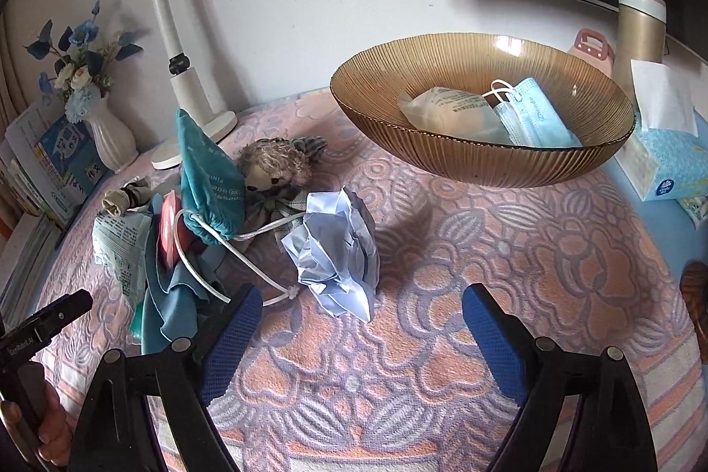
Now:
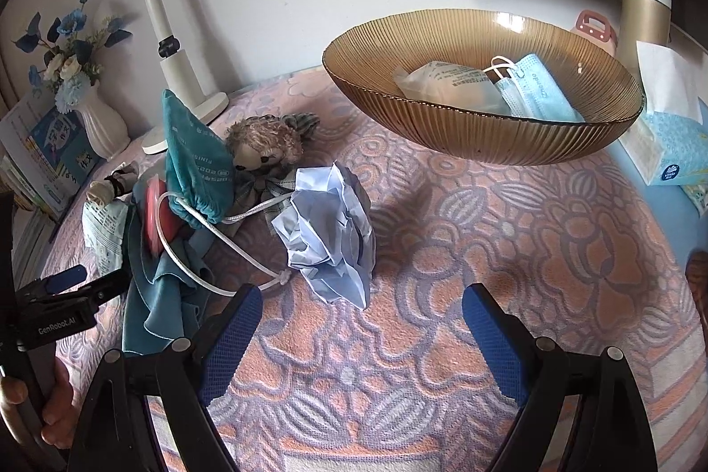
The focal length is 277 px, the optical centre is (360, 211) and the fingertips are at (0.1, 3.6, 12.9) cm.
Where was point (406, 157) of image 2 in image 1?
[409, 180]
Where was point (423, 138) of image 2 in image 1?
[423, 163]
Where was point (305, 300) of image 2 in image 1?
[312, 314]
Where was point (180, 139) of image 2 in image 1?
[195, 159]
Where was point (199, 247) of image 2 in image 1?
[211, 262]
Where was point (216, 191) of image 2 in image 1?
[228, 209]
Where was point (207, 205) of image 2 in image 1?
[221, 222]
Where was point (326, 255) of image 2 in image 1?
[334, 272]
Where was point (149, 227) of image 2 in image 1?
[163, 240]
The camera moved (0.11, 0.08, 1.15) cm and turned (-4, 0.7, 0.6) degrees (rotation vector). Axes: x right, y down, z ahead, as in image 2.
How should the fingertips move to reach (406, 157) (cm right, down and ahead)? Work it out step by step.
Match in image 1: (409, 180)
Lens distortion: small
Without the rotation = (409, 180) rotated by (4, -0.7, -0.6) degrees = (406, 160)
Parallax in y = 160 - 157 = 3 px, too small to triangulate
Estimated depth ≈ 19.8 cm
Right of the camera ≈ 3.4 cm
Down from the camera ≈ -4.0 cm
From the fingertips = (right, down, depth) - fingertips = (3.4, -4.0, 19.8) - (0.1, 3.6, 12.9) = (3.3, -7.6, 6.9) cm
Is that point where the fingertips would close? no
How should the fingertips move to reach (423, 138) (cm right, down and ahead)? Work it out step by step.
Match in image 1: (423, 163)
Lens distortion: small
Without the rotation = (423, 163) rotated by (4, -0.7, -0.6) degrees = (420, 142)
Parallax in y = 142 - 138 = 4 px, too small to triangulate
Estimated depth ≈ 14.3 cm
Right of the camera ≈ 3.4 cm
Down from the camera ≈ -4.0 cm
From the fingertips = (right, down, depth) - fingertips = (3.4, -4.0, 14.3) - (0.1, 3.6, 12.9) = (3.3, -7.6, 1.4) cm
Is that point where the fingertips would close? no
